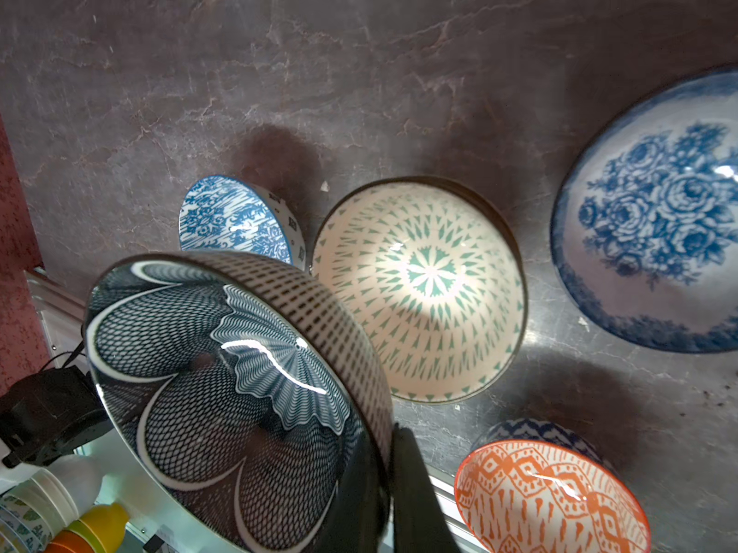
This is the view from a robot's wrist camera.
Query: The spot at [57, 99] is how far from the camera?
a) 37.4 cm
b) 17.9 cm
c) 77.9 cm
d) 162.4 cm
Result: a)
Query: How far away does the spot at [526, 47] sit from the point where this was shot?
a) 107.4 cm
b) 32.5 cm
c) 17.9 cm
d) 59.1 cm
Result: c)
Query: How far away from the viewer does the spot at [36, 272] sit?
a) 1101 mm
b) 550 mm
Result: b)
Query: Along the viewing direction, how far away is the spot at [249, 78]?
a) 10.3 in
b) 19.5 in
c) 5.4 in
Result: a)
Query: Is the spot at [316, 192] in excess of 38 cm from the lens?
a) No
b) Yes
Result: a)
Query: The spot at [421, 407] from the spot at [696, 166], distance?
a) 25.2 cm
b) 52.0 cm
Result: a)
